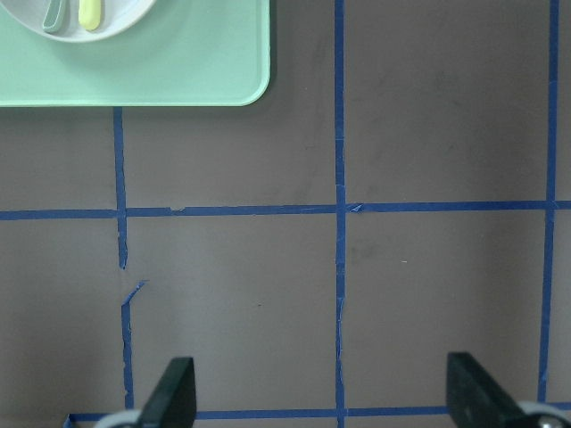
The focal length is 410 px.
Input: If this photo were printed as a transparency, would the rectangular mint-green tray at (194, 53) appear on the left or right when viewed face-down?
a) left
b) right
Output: b
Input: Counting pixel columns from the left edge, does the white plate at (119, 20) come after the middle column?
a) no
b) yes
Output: a
